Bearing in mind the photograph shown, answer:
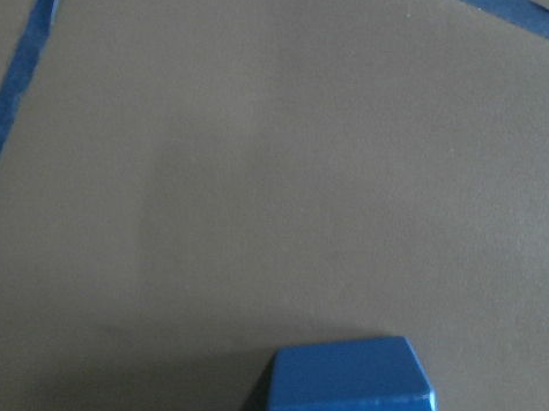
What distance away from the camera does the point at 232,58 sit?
0.20m

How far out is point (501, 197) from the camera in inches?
7.78

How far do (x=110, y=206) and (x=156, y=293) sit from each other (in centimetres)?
3.8

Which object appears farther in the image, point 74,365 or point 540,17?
point 74,365

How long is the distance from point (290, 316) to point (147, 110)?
96 millimetres

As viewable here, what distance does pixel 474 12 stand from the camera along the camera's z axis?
0.626 ft

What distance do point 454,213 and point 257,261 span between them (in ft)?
0.25

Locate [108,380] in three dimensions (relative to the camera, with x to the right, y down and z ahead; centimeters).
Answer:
(-6.5, 6.8, 21.5)

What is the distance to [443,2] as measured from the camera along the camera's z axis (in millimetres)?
191

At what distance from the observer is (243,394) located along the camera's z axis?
212 mm

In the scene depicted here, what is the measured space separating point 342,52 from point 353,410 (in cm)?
12.3

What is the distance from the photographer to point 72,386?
21.7 centimetres

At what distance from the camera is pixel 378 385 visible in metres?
0.17

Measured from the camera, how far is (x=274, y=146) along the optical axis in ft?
0.66

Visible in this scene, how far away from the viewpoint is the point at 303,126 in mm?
200

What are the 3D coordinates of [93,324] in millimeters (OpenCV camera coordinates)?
(-70, 46, 213)

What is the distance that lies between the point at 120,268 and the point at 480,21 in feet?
0.54

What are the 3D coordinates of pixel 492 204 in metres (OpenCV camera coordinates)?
(0.082, 0.000, 0.198)

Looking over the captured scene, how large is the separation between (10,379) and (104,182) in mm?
87
